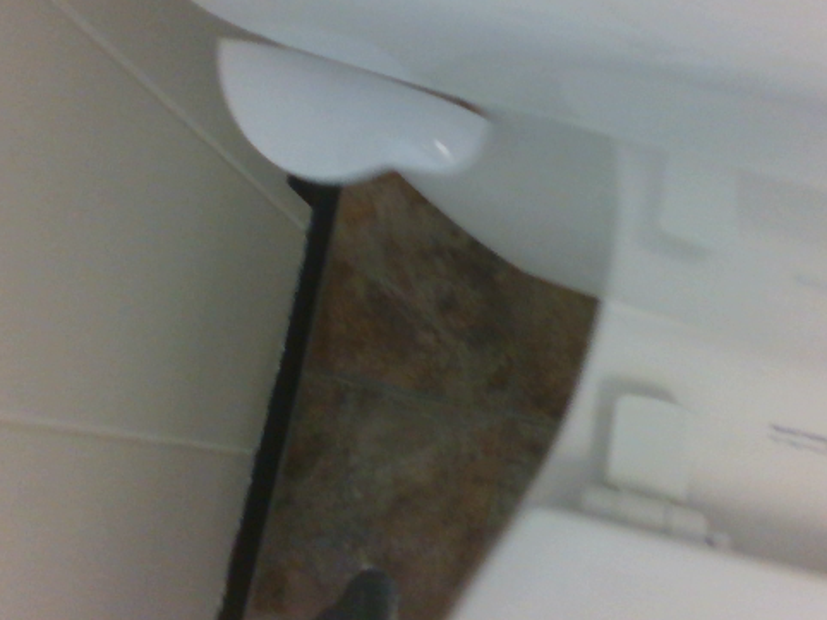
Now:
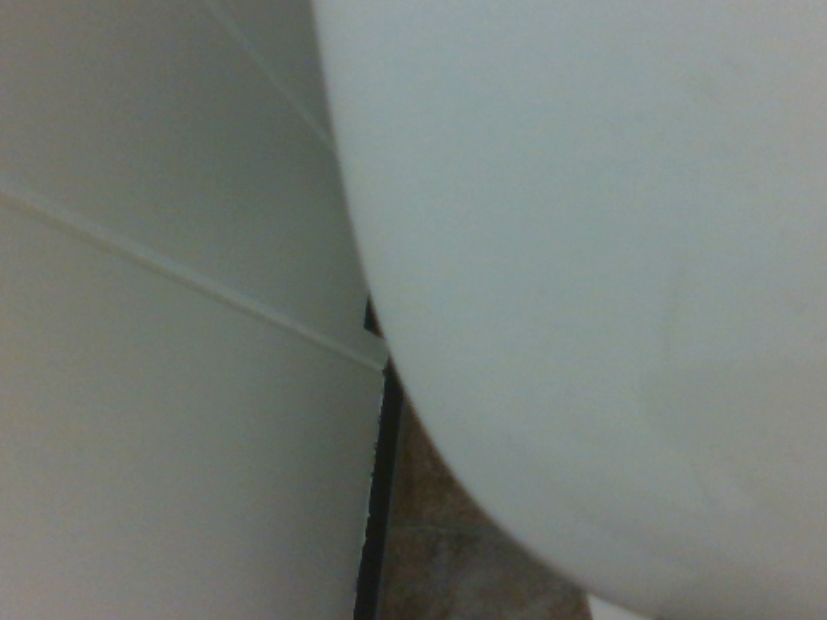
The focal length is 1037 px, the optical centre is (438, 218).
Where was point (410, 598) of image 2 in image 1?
[317, 434]
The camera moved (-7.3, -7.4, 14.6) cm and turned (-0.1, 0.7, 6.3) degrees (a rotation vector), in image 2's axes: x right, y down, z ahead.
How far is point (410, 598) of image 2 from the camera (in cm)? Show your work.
In image 1: (317, 434)
Lens distortion: small
With the camera's turn undone = (317, 434) rotated by (0.1, -0.7, -6.3) degrees = (329, 445)
Parallax in y = 445 - 598 = -153 px
Pixels from centre = 445 - 218 = 227 px
Depth = (focal length · move down - pixels from centre · move ahead) / parallax = (1037 · (-7.4) - 227 · 14.6) / (-153) = (-7673.8 - 3314.2) / (-153) = -10988 / (-153) = 71.8 cm
